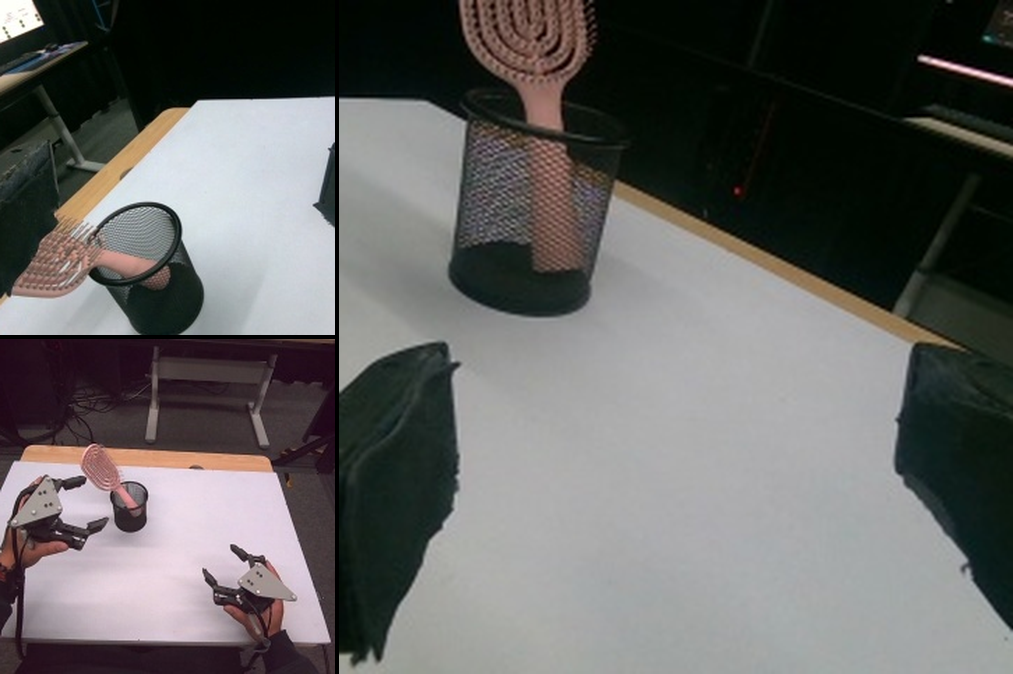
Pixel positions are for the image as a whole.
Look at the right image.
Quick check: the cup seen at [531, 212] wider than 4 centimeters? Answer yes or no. Yes.
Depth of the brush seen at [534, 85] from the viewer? 33.6 centimeters.
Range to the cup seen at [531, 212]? 30.3 centimeters.
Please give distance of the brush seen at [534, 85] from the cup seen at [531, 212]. 8.3 centimeters.
